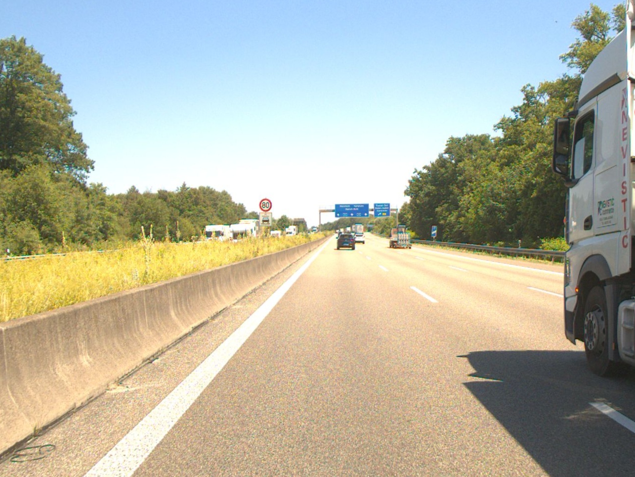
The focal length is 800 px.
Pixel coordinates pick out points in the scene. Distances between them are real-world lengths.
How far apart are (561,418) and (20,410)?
4443 millimetres

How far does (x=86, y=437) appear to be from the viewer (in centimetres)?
626

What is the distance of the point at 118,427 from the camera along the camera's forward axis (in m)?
6.62

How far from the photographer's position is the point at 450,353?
1097 centimetres

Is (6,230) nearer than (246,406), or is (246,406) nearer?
(246,406)

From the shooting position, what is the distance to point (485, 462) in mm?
5516

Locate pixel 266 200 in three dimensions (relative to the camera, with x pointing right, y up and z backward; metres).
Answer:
(-2.94, 2.09, -46.26)

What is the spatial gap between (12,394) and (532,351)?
7.25 meters

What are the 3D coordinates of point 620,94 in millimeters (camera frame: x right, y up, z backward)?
(3252, 1465, -8412)

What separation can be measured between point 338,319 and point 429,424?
896cm

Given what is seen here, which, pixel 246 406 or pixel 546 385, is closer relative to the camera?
pixel 246 406

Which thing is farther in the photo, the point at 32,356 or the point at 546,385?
the point at 546,385

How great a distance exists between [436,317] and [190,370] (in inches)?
293

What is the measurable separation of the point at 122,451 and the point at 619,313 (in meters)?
5.45

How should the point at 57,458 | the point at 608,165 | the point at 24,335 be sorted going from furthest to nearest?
the point at 608,165
the point at 24,335
the point at 57,458

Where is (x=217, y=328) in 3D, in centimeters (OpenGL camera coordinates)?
(-173, -149, -1392)

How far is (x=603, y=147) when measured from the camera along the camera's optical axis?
28.6 ft

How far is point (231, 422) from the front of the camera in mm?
6763

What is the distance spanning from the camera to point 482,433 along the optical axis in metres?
6.34

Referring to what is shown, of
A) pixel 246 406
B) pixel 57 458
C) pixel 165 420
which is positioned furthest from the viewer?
pixel 246 406

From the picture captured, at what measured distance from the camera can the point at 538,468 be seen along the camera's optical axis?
534 centimetres

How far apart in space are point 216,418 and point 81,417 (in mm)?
1143

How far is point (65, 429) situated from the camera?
260 inches
